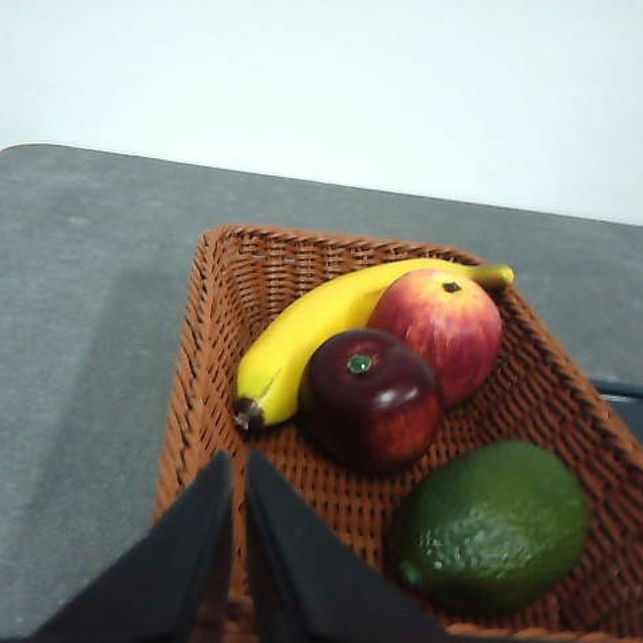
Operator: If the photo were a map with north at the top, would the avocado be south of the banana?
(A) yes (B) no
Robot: A
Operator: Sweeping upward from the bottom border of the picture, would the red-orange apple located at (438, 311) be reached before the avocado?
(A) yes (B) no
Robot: B
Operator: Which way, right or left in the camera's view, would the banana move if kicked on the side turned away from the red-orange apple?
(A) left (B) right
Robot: B
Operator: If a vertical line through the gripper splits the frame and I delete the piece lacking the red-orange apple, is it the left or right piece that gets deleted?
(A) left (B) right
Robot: A
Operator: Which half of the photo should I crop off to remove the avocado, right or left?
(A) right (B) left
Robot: A
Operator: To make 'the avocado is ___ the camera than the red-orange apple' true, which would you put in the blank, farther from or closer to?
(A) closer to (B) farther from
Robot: A
